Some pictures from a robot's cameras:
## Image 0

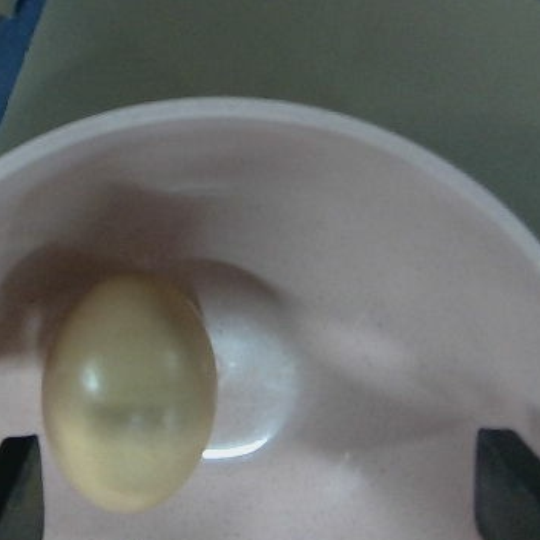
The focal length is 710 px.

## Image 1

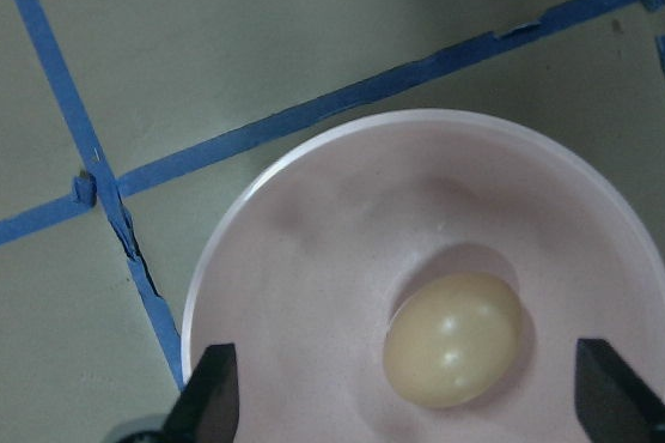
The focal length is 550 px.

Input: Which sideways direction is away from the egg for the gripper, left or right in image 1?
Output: left
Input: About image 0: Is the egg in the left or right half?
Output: left
